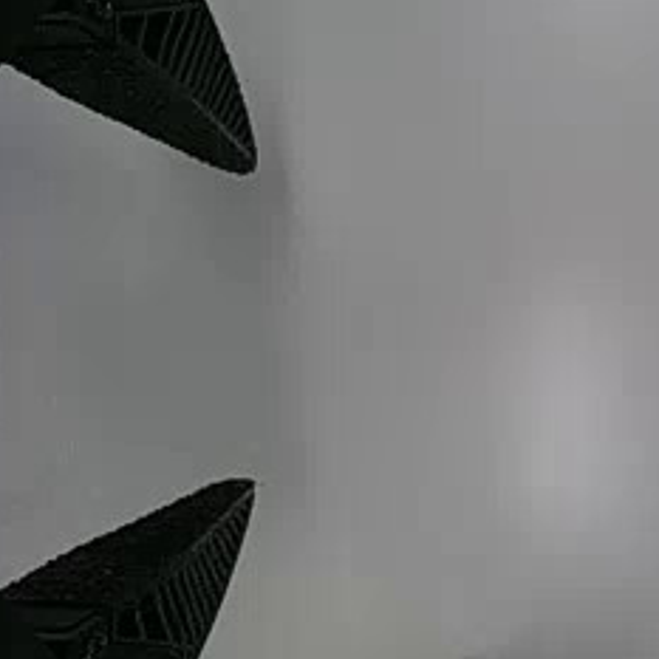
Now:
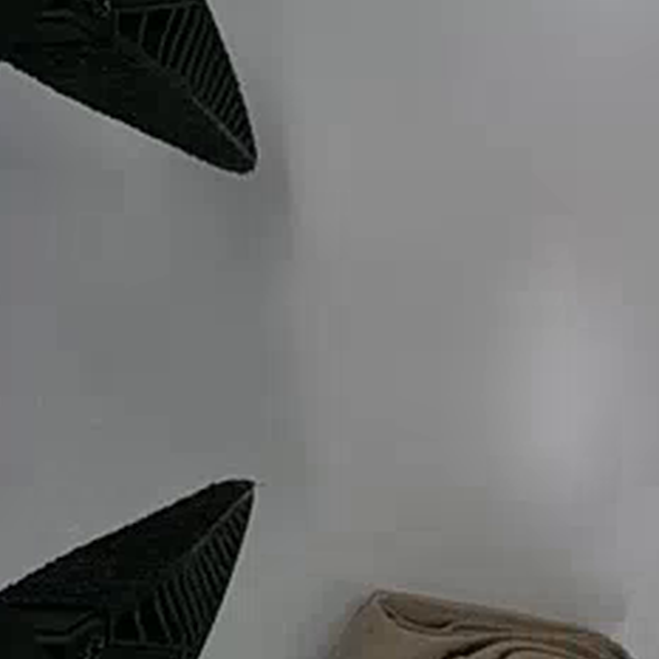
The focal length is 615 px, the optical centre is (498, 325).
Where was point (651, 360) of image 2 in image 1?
out of view
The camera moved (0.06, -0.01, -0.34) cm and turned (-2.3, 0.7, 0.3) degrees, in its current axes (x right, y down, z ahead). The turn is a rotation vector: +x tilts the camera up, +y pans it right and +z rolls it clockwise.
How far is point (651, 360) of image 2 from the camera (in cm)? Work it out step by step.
Same point in image 1: out of view, so can't triangulate
Depth: about 35.4 cm
